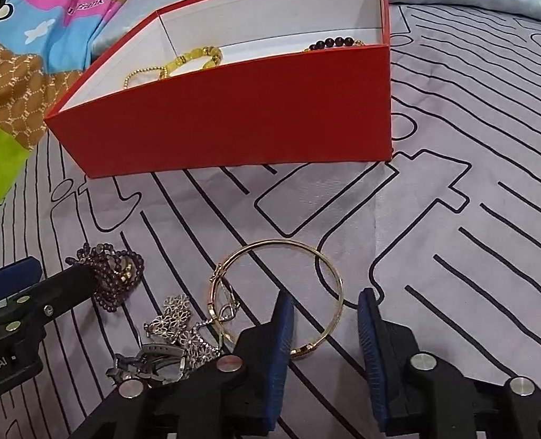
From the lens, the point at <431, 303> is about 11.6 centimetres away.
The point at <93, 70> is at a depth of 22.6 centimetres.
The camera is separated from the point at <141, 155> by 19.9 centimetres.
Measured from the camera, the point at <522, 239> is 11.5 centimetres away.
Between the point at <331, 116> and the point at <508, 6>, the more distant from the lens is the point at <508, 6>.
